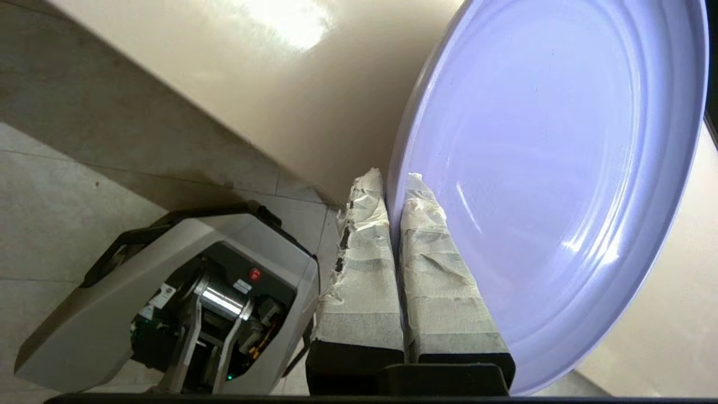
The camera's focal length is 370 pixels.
distance camera to the point at (595, 62)	16.9 centimetres
the point at (249, 231) to the plate @ (550, 169) straight line	79.1 centimetres
depth at the plate @ (550, 169)	17.8 centimetres
depth at the point at (256, 348)	99.0 centimetres
estimated depth of the point at (249, 231)	87.9 centimetres
